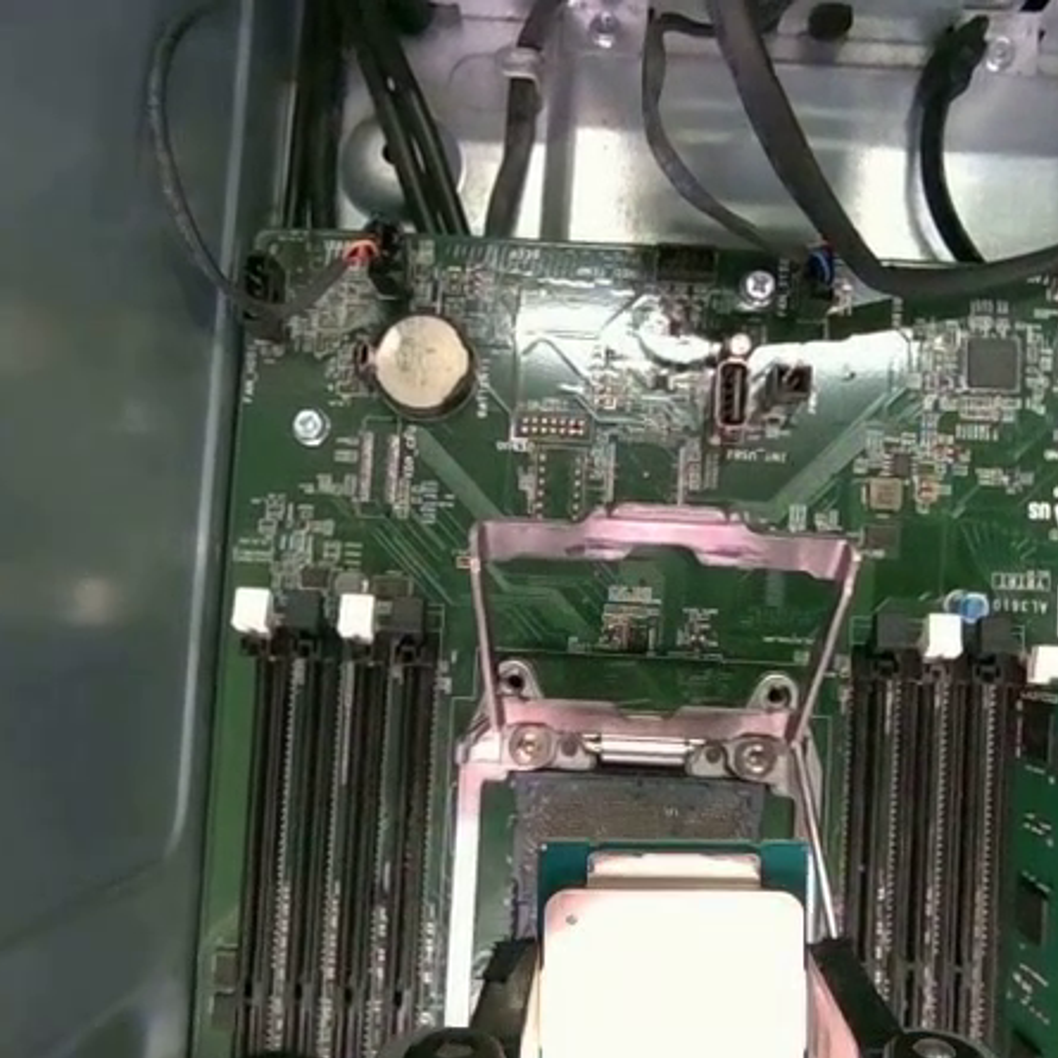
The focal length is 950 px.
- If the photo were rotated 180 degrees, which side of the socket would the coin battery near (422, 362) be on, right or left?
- right
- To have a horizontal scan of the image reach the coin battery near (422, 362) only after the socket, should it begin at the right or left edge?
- right
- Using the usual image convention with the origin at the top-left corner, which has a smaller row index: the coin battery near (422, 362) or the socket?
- the coin battery
